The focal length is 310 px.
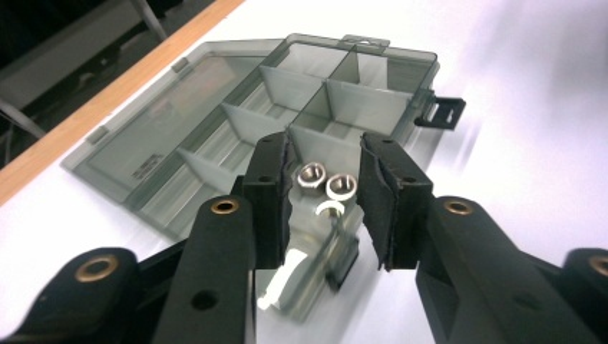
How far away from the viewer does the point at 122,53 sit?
1963mm

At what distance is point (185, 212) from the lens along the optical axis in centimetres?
23.2

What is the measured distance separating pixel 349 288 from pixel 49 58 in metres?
1.74

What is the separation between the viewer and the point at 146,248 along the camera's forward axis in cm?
22.2

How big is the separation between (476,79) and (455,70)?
2.0 cm

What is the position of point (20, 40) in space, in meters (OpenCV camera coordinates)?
(-1.211, -0.562, 1.325)

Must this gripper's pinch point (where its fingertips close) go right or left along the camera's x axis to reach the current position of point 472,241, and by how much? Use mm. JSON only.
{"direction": "right", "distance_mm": 25}

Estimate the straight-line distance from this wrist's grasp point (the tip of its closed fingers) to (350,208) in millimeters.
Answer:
55

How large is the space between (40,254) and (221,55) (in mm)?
258

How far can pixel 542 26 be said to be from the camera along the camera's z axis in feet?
0.90

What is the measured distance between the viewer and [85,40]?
145.9 centimetres

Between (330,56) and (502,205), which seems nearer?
(502,205)

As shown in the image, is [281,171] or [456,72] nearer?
[281,171]

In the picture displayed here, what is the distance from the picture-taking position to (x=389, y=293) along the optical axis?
0.17 m

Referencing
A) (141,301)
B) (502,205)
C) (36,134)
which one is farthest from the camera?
(36,134)

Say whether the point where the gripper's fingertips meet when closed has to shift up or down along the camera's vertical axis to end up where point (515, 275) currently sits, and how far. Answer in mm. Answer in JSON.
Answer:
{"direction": "down", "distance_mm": 17}

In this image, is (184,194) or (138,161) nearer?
(184,194)

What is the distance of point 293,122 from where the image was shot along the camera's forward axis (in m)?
0.21

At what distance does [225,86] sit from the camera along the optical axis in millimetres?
320

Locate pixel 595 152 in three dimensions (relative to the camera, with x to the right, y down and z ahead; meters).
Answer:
(0.181, -0.012, 0.192)

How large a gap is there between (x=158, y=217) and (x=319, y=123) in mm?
140

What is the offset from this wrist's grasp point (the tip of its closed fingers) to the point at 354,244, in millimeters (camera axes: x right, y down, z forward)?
(17, 36, 50)

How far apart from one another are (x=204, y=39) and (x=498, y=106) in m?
0.34

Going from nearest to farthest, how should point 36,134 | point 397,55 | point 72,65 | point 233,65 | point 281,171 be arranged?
1. point 281,171
2. point 397,55
3. point 233,65
4. point 36,134
5. point 72,65

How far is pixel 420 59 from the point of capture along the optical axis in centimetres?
22.3

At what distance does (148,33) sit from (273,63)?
219.7 centimetres

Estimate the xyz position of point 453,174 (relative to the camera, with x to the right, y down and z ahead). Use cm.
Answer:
(9.9, 0.1, 20.5)
